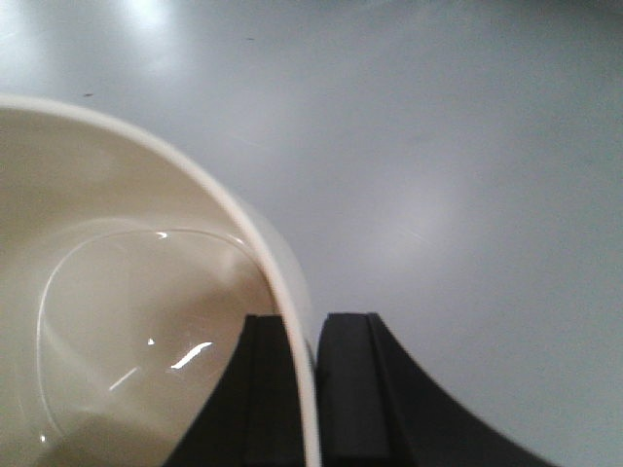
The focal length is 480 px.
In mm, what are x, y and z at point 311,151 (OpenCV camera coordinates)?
(7, -224, 1629)

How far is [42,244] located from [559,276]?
1274 millimetres

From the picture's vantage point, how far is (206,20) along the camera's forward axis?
237.3 centimetres

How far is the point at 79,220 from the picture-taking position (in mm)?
160

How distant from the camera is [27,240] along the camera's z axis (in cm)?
15.9

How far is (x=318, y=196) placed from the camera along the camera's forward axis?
148.6 cm

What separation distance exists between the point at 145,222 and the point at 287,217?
4.191 ft

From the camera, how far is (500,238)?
4.276ft

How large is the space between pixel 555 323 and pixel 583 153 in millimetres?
624

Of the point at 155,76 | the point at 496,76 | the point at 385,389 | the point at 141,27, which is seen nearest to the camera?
the point at 385,389

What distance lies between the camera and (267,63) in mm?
2045

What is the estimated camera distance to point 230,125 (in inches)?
69.97

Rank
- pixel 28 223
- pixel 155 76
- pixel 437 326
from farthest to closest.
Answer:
pixel 155 76 > pixel 437 326 > pixel 28 223

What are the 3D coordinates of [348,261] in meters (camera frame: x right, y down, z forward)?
(0.103, 0.120, 1.308)

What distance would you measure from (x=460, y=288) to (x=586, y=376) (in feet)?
1.051

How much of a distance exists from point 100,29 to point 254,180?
1453 millimetres

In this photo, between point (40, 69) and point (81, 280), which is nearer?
point (81, 280)

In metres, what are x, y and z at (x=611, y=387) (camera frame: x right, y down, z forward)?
(0.638, 0.362, 1.023)

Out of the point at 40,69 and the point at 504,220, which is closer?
the point at 504,220

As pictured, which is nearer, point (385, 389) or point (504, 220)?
point (385, 389)

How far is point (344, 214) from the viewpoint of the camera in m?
1.423

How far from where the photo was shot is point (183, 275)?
6.67 inches

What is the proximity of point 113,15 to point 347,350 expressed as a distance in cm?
283.4
